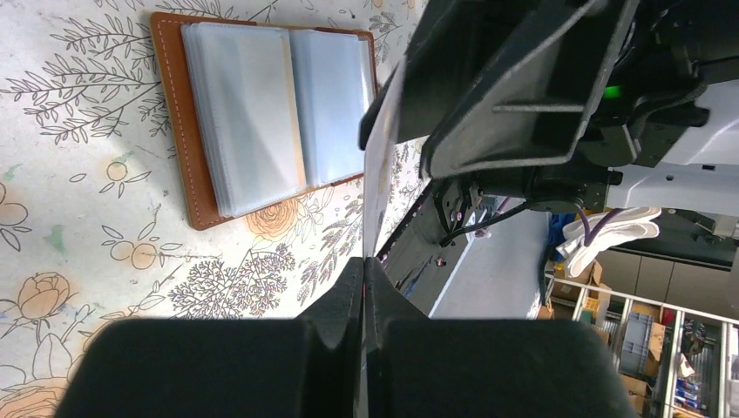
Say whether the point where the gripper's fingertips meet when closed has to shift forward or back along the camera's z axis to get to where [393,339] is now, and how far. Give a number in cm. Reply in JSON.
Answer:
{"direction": "back", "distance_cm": 11.4}

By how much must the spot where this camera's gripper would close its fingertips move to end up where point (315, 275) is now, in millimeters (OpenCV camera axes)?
(-38, 27, 126)

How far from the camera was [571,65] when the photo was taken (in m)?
0.155

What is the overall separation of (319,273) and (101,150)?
15.8cm

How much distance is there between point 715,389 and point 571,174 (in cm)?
401.4

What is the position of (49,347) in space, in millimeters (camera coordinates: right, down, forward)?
(-135, 56, 156)

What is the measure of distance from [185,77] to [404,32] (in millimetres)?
204

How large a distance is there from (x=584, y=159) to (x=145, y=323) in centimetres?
39.3

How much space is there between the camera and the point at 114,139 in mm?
163

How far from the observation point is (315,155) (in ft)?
0.796

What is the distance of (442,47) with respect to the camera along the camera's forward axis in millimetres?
160

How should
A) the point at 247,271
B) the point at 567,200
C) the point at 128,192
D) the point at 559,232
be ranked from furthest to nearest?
the point at 559,232, the point at 567,200, the point at 247,271, the point at 128,192

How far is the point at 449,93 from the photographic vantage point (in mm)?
179

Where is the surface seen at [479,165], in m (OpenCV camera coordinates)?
(0.042, -0.019, 0.146)

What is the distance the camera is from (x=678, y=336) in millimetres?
3325

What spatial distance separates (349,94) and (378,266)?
0.164 metres

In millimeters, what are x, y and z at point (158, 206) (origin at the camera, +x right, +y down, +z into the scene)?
(-104, -3, 182)

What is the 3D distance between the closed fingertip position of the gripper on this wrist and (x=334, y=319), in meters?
0.067

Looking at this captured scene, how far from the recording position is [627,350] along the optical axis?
3336 mm

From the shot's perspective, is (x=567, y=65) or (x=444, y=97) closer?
(x=567, y=65)

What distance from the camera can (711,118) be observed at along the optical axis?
9.25 inches

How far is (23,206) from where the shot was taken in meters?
0.143

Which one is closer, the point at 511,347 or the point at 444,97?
the point at 511,347

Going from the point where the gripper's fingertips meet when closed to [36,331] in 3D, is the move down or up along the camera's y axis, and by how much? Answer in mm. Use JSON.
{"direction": "down", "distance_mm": 30}

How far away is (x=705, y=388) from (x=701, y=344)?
0.394m

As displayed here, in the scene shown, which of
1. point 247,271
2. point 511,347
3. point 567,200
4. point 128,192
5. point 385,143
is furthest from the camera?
point 567,200

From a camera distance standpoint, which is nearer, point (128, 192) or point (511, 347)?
point (511, 347)
